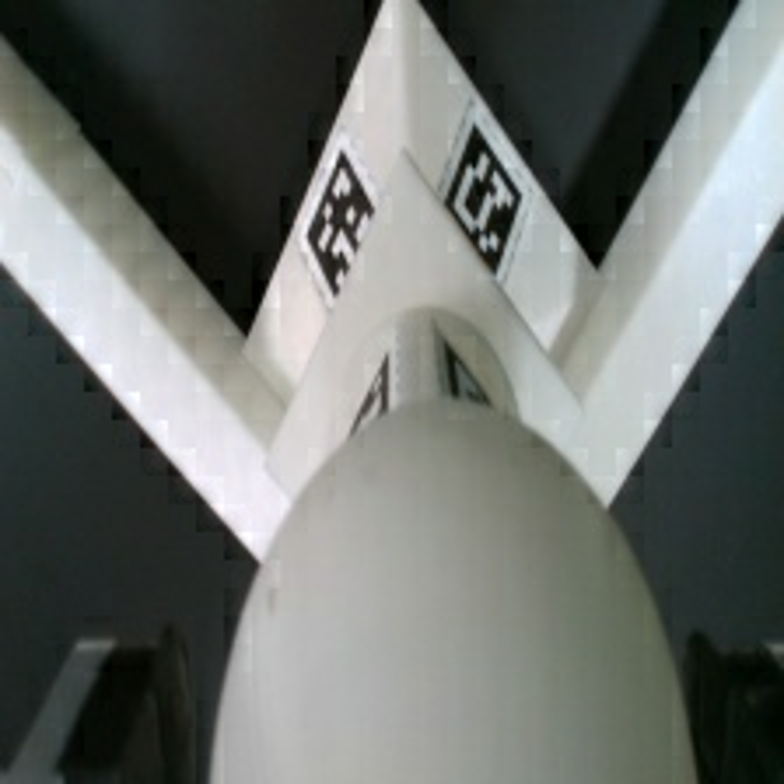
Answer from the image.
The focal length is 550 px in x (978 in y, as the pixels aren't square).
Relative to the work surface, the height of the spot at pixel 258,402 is 1.9 cm.
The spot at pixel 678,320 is 3.1 cm above the work surface.
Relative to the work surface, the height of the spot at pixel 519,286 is 2.1 cm.
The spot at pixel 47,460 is 0.0 cm above the work surface.
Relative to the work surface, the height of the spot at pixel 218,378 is 2.5 cm.
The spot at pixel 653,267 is 2.8 cm above the work surface.
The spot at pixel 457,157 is 1.8 cm above the work surface.
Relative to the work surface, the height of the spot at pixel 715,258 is 3.1 cm.
